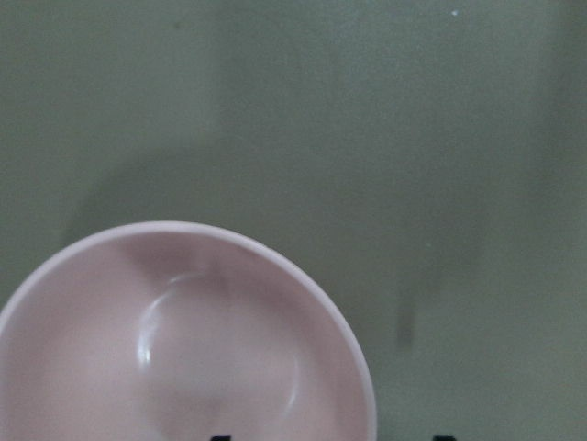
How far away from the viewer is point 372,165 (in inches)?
7.28

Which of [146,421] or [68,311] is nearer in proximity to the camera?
[68,311]

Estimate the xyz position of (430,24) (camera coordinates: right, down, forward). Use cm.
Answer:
(5.7, -8.2, 17.9)

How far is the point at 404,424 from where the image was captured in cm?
19.4

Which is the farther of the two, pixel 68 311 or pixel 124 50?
pixel 124 50

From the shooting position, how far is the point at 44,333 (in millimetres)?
155

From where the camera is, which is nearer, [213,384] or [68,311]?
[68,311]

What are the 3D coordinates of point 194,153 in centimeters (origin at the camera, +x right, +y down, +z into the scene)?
(-4.4, -2.9, 18.9)

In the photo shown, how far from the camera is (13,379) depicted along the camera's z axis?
0.149 metres

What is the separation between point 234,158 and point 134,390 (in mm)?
110

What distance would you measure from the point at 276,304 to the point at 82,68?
13.5 cm

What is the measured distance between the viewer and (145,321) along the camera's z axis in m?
0.183

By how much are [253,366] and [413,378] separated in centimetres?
7.2

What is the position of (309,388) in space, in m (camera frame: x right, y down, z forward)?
(0.006, 0.071, 0.178)

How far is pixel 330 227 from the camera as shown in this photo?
0.188 m

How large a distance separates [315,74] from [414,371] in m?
0.139

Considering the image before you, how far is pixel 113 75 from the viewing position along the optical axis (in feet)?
0.616

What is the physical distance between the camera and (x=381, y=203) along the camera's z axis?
186 millimetres

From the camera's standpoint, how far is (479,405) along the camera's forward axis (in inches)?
7.52

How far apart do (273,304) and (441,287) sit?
7.4 cm

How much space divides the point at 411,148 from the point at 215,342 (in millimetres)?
120
